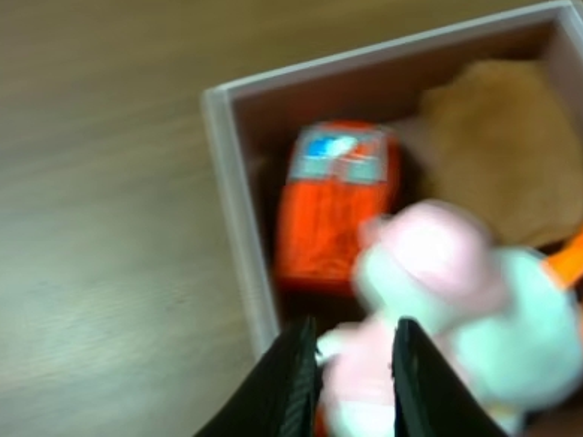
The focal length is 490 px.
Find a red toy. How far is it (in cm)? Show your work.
Position in the image: (343, 177)
Opposite edges: (321, 291), (352, 121)
Span in the image = √((352 - 321)² + (291 - 121)²) = 173 px
Physical span ≈ 8.6 cm
Depth = focal length × physical span / span in the image = 490 × 8.6 / 173 = 24.4 cm
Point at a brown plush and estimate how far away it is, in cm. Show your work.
Position in the image: (511, 168)
Opposite edges: (505, 61), (512, 245)
Span in the image = √((512 - 505)² + (245 - 61)²) = 184 px
Physical span ≈ 9.3 cm
Depth = focal length × physical span / span in the image = 490 × 9.3 / 184 = 24.8 cm
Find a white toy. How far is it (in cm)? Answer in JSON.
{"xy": [488, 297], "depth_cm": 20.4}
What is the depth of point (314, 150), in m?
0.24
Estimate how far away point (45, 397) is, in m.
0.27
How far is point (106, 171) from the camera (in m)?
0.31
